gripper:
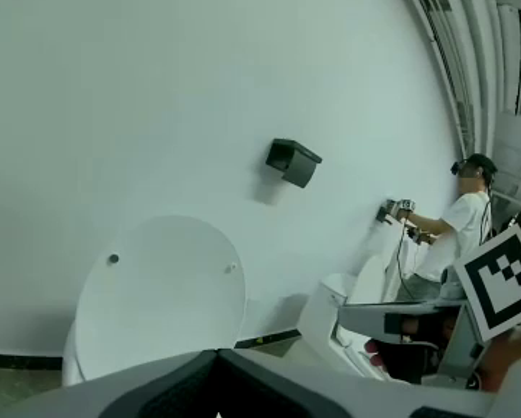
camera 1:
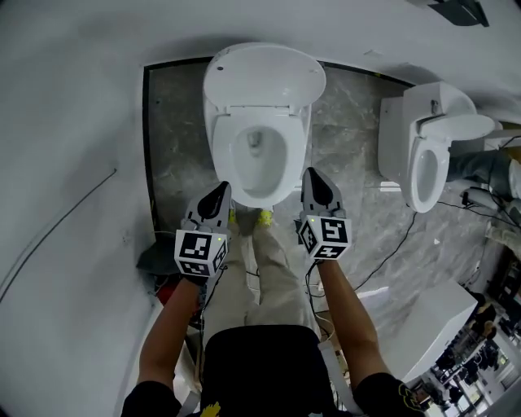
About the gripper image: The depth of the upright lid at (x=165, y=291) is 363 mm.
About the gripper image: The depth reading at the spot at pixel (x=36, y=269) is 408 mm.
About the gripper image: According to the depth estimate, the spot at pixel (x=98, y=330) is 271 mm from the camera.
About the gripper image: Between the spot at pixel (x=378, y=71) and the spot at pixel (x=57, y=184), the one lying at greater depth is the spot at pixel (x=378, y=71).
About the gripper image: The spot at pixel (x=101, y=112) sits 439 mm from the camera.
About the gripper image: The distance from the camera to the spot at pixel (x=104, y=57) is 404 mm.
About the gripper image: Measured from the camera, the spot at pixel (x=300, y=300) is 1274 mm away.
